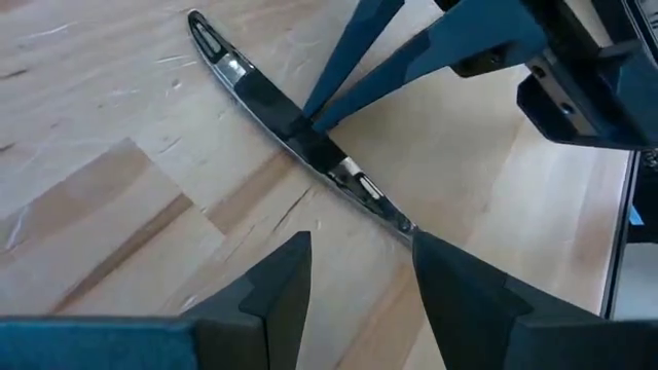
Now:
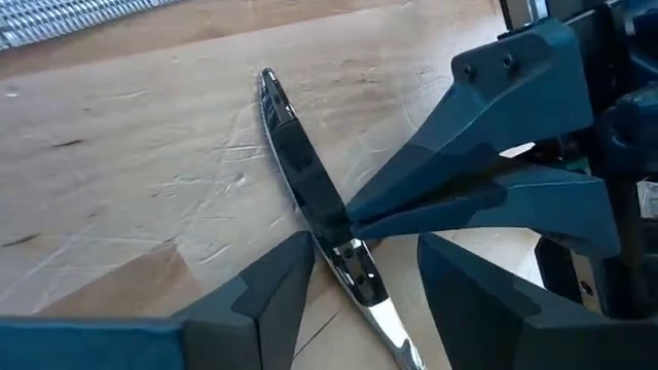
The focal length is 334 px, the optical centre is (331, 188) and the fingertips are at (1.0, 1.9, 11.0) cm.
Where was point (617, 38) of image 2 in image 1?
out of view
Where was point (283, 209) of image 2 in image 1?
[225, 104]
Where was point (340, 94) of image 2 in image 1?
[254, 0]
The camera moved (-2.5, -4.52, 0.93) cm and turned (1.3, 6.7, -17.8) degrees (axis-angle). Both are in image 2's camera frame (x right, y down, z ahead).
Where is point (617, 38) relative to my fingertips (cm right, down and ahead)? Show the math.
Same point in image 1: out of view, so can't triangulate
Estimated depth ≈ 9.2 cm
Right of the camera = (x - centre x) · depth / focal length = (617 - 331) · 9.2 / 334 = 7.9 cm
Down from the camera = (y - centre y) · depth / focal length = (38 - 188) · 9.2 / 334 = -4.1 cm
Offset = (right, down, depth) - fingertips = (7.9, -4.1, 9.2) - (1.0, 1.9, 11.0) = (6.9, -6.0, -1.8) cm
Would closing now pinch that exact spot? no
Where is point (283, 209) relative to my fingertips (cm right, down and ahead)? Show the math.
Same point in image 1: (225, 104)
Lens distortion: small
With the camera's turn undone = (225, 104) rotated by (-1.3, -6.7, 17.8) degrees = (213, 73)
Disparity in y = 73 - 209 = -136 px
Pixels from centre = 73 - 188 = -115 px
Depth = (focal length · move down - pixels from centre · move ahead) / disparity = (334 · (-4.52) - (-115) · 0.93) / (-136) = (-1509.68 - (-106.95)) / (-136) = -1402.73 / (-136) = 10.3 cm
Right of the camera = (x - centre x) · depth / focal length = (283 - 331) · 10.3 / 334 = -1.5 cm
Down from the camera = (y - centre y) · depth / focal length = (209 - 188) · 10.3 / 334 = 0.6 cm
Offset = (right, down, depth) - fingertips = (-1.5, 0.6, 10.3) - (1.0, 1.9, 11.0) = (-2.5, -1.3, -0.7) cm
Would closing now pinch that exact spot? maybe
